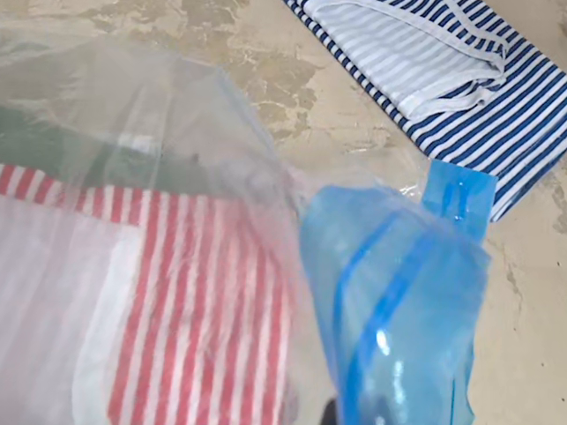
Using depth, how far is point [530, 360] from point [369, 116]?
187 mm.

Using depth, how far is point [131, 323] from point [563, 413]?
253 mm.

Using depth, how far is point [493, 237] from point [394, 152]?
89 mm.

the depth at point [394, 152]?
425 mm.

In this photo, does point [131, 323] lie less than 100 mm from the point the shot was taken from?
No.

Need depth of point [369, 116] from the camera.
436 mm.

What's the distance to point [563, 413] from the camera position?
360 mm.

